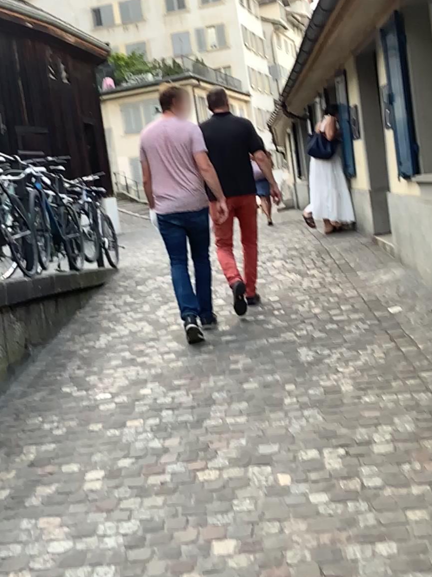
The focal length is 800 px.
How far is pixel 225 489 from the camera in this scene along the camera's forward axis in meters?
3.42

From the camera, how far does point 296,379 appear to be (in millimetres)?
4695

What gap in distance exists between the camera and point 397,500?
3.12m

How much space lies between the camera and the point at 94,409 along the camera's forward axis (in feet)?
15.1

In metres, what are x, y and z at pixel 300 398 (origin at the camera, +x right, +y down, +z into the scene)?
(0.45, 0.59, 4.38)

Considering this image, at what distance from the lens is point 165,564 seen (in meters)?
2.89

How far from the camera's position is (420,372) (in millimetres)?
4493

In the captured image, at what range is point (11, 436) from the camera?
4337mm

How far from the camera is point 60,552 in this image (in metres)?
3.06

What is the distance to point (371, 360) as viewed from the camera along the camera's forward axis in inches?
190
